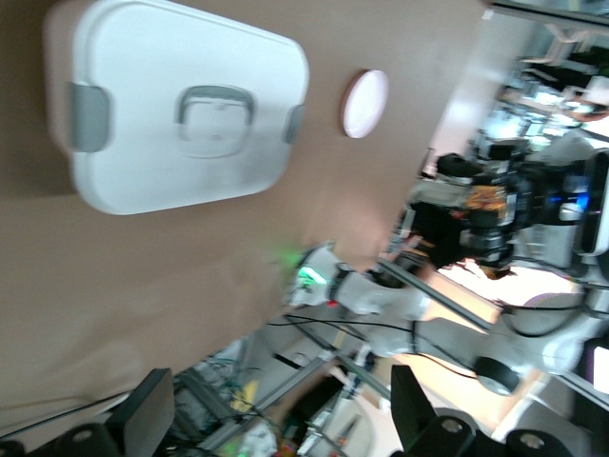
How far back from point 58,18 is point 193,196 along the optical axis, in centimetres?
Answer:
12.5 centimeters
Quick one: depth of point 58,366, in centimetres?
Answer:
65.7 centimeters
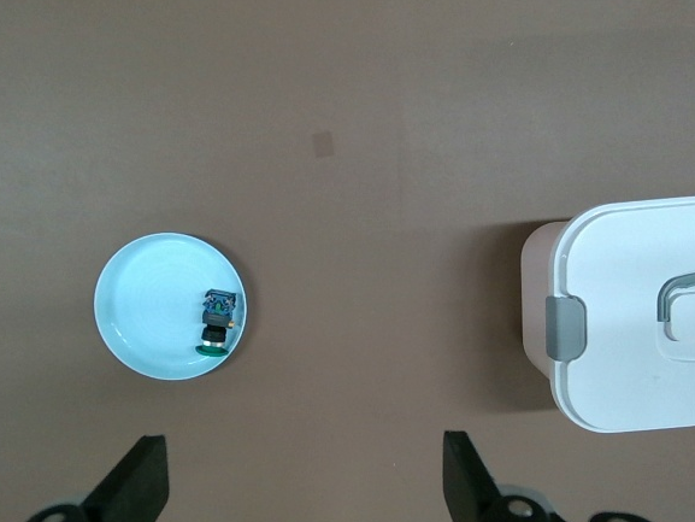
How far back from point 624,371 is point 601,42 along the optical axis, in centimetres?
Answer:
11.6 centimeters
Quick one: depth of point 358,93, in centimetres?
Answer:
57.5 centimeters
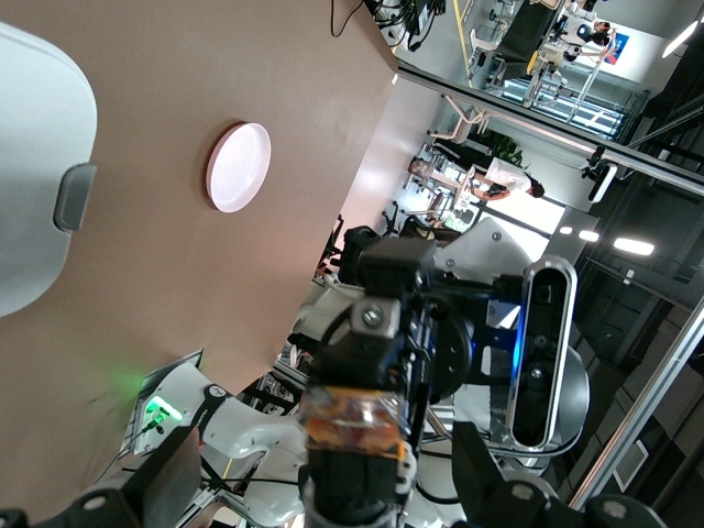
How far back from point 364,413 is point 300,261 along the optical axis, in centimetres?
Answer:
120.6 centimeters
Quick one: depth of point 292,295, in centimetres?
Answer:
149.7 centimeters
